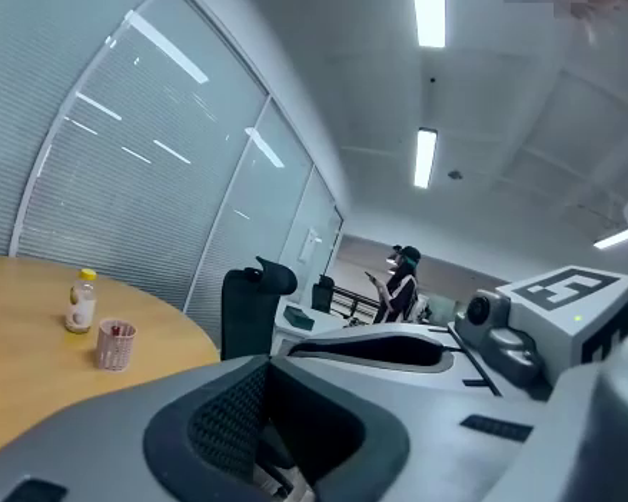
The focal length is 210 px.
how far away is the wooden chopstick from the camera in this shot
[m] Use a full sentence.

The camera can't see the wooden chopstick from here.

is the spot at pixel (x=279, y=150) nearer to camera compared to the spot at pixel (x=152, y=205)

Nope.

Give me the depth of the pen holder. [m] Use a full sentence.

The z-distance from the camera to the pen holder is 0.3 m.

